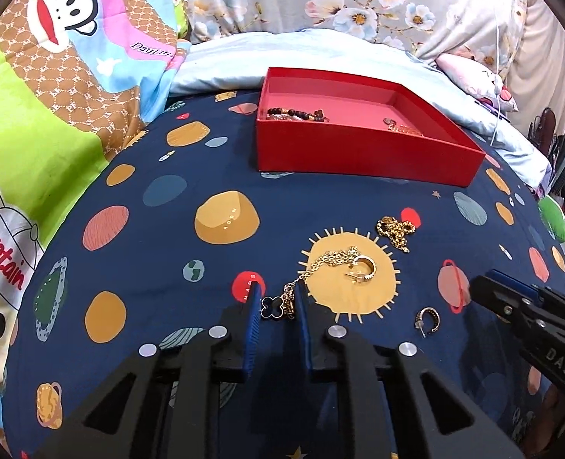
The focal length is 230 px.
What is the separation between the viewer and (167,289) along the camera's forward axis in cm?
12.5

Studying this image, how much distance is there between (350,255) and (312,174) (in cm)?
8.3

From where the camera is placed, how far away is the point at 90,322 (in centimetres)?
10.2

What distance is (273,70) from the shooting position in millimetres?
315

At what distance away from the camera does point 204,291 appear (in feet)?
0.41

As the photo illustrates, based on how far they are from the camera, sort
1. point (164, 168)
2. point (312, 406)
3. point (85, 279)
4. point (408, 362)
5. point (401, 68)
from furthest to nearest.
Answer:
point (401, 68) > point (164, 168) > point (85, 279) > point (312, 406) > point (408, 362)

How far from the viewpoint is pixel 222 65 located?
367mm

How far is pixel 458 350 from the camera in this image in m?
0.10

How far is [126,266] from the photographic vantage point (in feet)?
0.43

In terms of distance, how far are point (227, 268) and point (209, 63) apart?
46.6 cm

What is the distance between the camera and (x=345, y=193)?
184 mm

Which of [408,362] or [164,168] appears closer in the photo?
[408,362]

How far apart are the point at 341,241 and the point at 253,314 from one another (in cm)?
9.0

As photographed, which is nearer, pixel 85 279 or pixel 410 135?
pixel 85 279

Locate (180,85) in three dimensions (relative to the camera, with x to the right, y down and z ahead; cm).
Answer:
(-17.7, -25.3, 32.3)

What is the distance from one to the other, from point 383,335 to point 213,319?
95mm

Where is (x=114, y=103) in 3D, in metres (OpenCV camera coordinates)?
(-0.255, -0.192, 0.247)

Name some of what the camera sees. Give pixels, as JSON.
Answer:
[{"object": "monkey-print quilt", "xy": [31, 114]}, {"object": "bunched gold chain", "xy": [396, 229]}, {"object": "gold ring", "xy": [364, 269]}, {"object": "hoop earring", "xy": [428, 320]}, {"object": "gold necklace", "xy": [328, 263]}, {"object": "dark bead bracelet", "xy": [296, 114]}]
